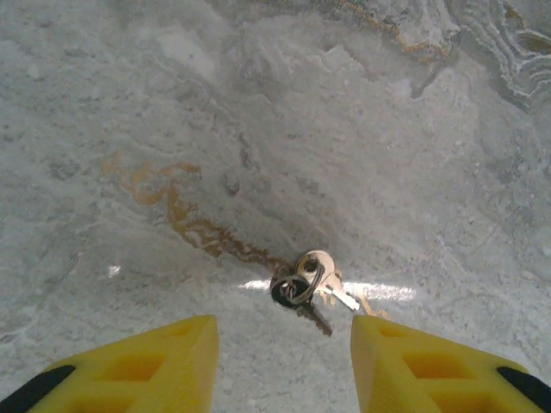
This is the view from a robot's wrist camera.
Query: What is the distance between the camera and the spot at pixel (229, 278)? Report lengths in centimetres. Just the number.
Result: 11.1
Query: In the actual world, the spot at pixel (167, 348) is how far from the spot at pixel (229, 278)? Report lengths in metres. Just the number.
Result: 0.044
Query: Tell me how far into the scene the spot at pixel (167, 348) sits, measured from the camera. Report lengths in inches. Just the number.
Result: 2.7
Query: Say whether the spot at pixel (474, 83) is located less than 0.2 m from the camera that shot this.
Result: Yes
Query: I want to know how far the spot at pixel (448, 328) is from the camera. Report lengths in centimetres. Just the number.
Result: 13.0
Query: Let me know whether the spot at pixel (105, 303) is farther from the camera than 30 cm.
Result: No
